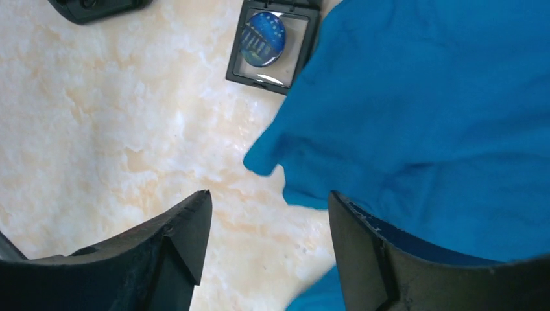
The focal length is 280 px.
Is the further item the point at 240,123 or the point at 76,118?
the point at 76,118

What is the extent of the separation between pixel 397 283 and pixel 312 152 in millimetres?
163

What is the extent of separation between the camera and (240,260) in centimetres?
27.2

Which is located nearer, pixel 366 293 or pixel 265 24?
pixel 366 293

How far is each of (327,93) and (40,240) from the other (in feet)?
1.500

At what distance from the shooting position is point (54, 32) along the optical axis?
0.351 m

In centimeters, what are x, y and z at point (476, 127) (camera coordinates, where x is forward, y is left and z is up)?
(18.8, -13.7, 2.0)

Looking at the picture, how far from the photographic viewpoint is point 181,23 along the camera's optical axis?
0.906ft

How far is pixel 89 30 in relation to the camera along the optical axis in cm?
32.7

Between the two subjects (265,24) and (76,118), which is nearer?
(265,24)

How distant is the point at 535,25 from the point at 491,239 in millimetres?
139

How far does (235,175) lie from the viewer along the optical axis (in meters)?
0.267

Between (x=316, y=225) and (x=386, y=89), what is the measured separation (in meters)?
0.123

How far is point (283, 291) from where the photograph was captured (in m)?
0.257

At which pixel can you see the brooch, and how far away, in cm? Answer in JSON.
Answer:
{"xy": [263, 39], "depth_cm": 22.8}

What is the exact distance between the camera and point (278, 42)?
0.222m

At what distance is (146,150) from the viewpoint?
308 mm

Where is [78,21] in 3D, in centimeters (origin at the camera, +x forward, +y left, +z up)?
(31.5, 22.4, 15.5)
